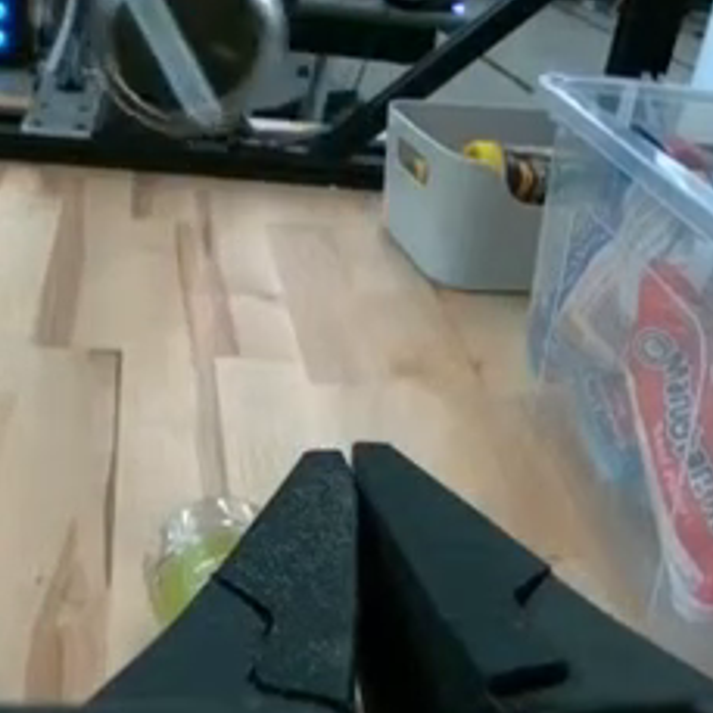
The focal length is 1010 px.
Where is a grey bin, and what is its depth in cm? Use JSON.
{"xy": [465, 225], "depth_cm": 58.4}
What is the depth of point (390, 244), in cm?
65.5
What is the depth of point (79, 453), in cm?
39.8
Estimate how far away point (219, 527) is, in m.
0.359
